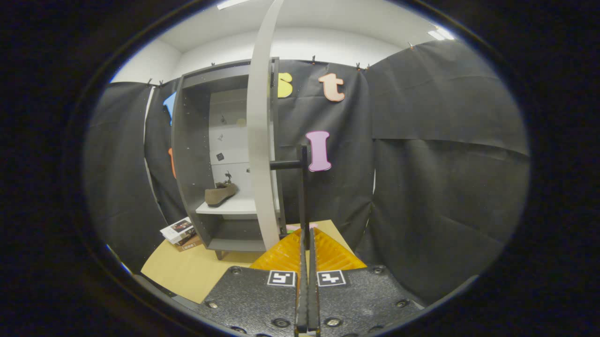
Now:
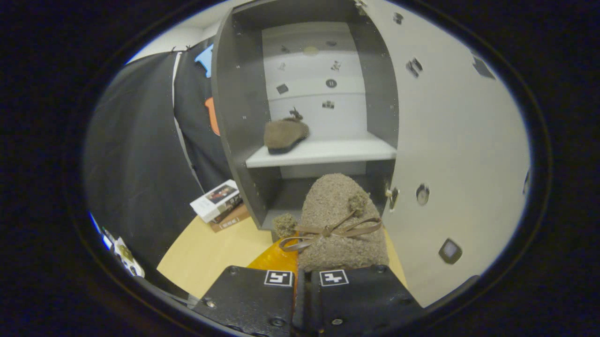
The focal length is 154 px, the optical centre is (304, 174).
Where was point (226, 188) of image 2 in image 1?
[185, 223]
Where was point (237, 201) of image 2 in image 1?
[193, 232]
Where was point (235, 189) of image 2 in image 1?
[191, 224]
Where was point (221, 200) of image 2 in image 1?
[182, 230]
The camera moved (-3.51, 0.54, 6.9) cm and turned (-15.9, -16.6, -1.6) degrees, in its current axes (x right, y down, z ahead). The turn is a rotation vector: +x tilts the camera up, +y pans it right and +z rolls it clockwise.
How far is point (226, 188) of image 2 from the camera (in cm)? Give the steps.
In image 1: (185, 223)
Lens distortion: too large to triangulate
Estimated depth ~ 25.3 cm
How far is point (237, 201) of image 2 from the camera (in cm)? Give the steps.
In image 1: (193, 232)
Lens distortion: too large to triangulate
Estimated depth ~ 24.8 cm
